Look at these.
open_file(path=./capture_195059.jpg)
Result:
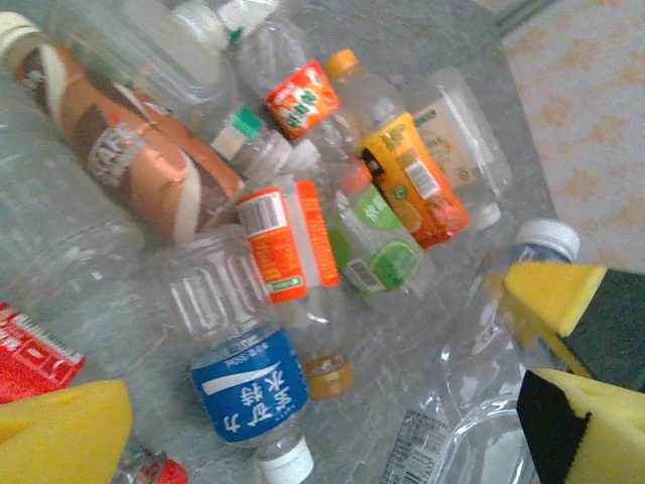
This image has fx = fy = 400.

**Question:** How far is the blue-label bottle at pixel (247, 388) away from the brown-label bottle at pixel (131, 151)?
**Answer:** Somewhere around 14.5 centimetres.

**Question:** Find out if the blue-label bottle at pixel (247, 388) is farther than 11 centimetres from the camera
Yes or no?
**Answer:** yes

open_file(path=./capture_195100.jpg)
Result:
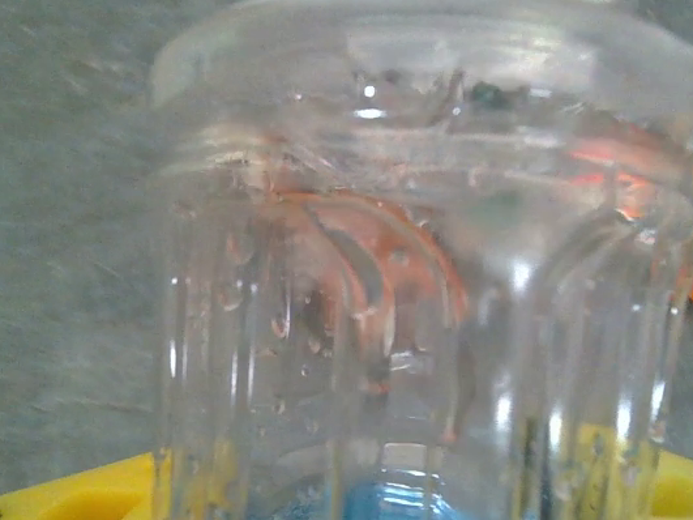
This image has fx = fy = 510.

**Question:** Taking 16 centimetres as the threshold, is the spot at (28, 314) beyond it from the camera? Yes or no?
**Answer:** yes

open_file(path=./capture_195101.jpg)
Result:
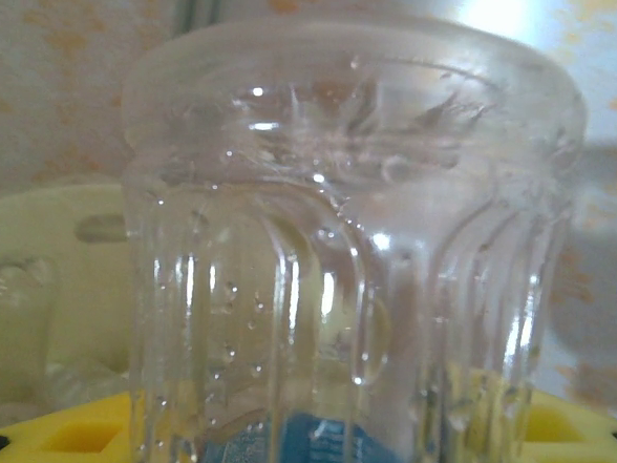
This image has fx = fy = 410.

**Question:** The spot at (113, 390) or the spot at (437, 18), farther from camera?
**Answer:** It would be the spot at (113, 390).

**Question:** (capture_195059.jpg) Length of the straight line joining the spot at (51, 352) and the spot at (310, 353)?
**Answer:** approx 15.4 centimetres

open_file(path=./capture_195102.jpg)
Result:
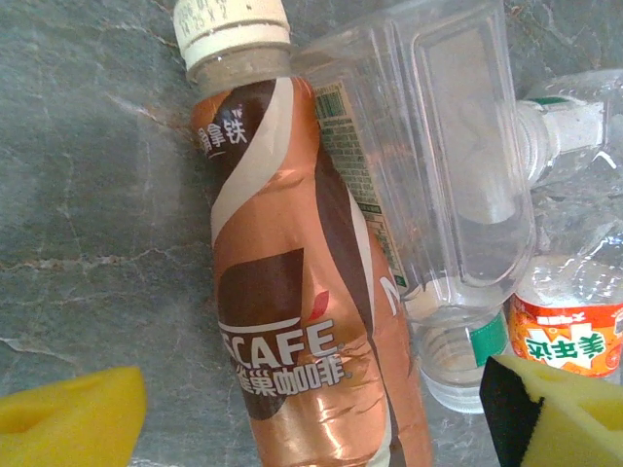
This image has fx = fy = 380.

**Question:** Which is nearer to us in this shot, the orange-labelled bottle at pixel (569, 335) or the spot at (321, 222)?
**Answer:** Should be the spot at (321, 222).

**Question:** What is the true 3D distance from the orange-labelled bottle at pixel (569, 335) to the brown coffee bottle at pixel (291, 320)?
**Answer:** About 16.4 centimetres, straight-line.

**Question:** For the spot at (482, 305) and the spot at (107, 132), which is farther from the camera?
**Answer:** The spot at (482, 305) is deeper.

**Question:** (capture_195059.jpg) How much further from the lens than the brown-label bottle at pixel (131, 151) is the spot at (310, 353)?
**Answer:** Just about 5.6 centimetres.

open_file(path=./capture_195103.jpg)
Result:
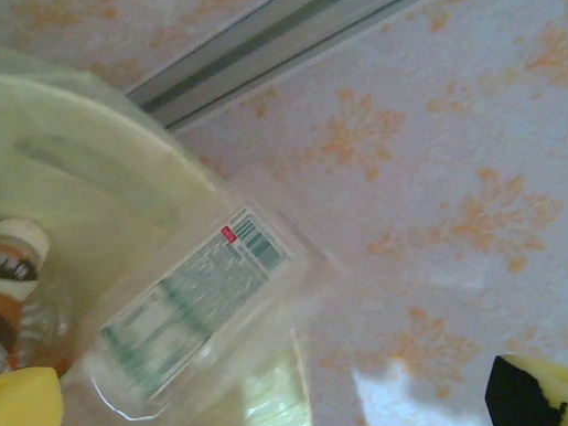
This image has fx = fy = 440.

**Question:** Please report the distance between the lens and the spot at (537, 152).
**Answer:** The depth is 23.0 centimetres.

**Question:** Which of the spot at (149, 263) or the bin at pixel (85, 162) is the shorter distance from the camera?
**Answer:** It looks like the bin at pixel (85, 162) is nearer.

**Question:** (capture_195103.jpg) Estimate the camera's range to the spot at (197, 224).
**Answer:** It's roughly 22.9 centimetres from the lens.

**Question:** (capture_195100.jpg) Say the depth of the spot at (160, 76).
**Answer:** 32.6 centimetres or so.

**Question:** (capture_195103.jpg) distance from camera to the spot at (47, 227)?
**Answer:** Approximately 23.9 centimetres.

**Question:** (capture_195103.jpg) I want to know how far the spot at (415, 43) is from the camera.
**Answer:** 25.0 centimetres, roughly.

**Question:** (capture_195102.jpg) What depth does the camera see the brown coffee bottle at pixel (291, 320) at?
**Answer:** Around 9.8 centimetres.

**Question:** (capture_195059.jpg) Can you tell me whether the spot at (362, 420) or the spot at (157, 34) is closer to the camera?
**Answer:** The closer one is the spot at (157, 34).

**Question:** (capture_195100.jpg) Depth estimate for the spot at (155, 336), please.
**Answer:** Somewhere near 26.0 centimetres.

